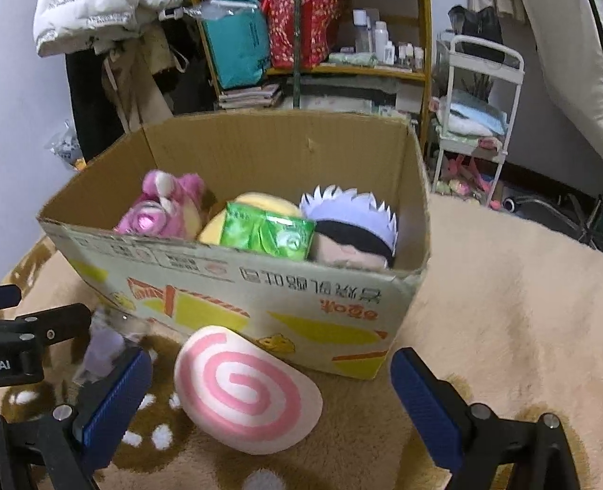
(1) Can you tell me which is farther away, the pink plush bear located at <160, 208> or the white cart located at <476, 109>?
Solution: The white cart
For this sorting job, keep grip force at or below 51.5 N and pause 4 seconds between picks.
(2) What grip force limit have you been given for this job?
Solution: My grip force limit is 51.5 N.
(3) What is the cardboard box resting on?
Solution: A beige patterned blanket
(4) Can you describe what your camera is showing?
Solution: My gripper is facing an open cardboard box of plush toys and a green packet on a beige blanket, with a pink-and-white swirl cushion in front and cluttered shelves behind.
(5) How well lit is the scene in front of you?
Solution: It is evenly lit enough to see the main objects clearly, without strong shadows.
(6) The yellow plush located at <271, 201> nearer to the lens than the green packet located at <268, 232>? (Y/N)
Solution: N
